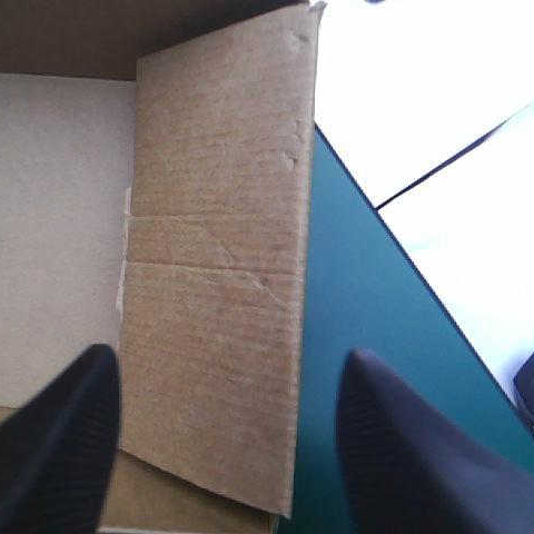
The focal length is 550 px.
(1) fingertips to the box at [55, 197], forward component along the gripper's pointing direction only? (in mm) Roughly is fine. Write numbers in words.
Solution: one hundred eighty-four millimetres
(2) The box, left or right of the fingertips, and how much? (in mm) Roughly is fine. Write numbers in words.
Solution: ninety-three millimetres left
